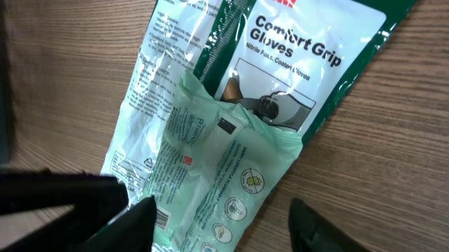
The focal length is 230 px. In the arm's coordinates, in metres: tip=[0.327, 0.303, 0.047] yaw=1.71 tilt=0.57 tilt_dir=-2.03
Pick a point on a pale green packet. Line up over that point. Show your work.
Pale green packet: pixel (228, 155)
Where the gripper would land: (246, 186)
Gap right in the picture ≈ -0.010 m
Gap up in the picture ≈ 0.016 m
Picture right, in the arm's axes = (cos(yaw), sin(yaw)) = (cos(1.71), sin(1.71)) = (-0.139, 0.990)
Picture up, in the arm's axes = (-sin(yaw), cos(yaw)) = (-0.990, -0.139)
Move = gap right * picture right + gap up * picture up = -0.010 * (-0.139, 0.990) + 0.016 * (-0.990, -0.139) = (-0.014, -0.012) m
Goal = tip + move = (0.327, 0.303) + (-0.014, -0.012) = (0.313, 0.291) m
Distance to move = sqrt((-0.014)^2 + (-0.012)^2) = 0.018 m
Lined up to begin with (within 0.02 m)? 0.018 < 0.02, so yes
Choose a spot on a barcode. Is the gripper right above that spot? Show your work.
Barcode: pixel (163, 214)
Where the gripper would land: (246, 186)
Gap right in the picture ≈ -0.059 m
Gap up in the picture ≈ -0.031 m
Picture right, in the arm's axes = (cos(yaw), sin(yaw)) = (cos(1.71), sin(1.71)) = (-0.139, 0.990)
Picture up, in the arm's axes = (-sin(yaw), cos(yaw)) = (-0.990, -0.139)
Move = gap right * picture right + gap up * picture up = -0.059 * (-0.139, 0.990) + (-0.031) * (-0.990, -0.139) = (0.039, -0.054) m
Goal = tip + move = (0.327, 0.303) + (0.039, -0.054) = (0.366, 0.249) m
Distance to move = sqrt(0.039^2 + (-0.054)^2) = 0.067 m
Lined up (within 0.02 m)? 0.067 >= 0.02, so no
